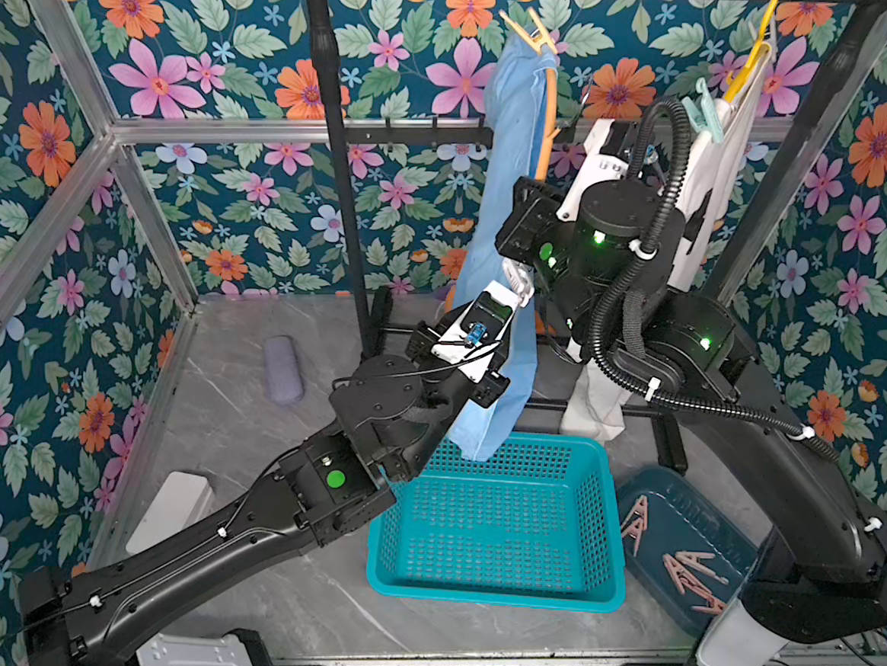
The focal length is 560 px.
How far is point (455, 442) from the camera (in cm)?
67.0
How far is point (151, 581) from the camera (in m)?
0.413
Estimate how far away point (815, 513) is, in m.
0.410
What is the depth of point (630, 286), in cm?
39.1
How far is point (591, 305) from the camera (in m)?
0.399
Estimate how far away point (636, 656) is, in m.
0.799
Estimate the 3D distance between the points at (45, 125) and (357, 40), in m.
0.476
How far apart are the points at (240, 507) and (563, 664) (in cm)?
57.8
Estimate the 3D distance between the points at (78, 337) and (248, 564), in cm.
66.5
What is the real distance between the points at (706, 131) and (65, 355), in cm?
93.4
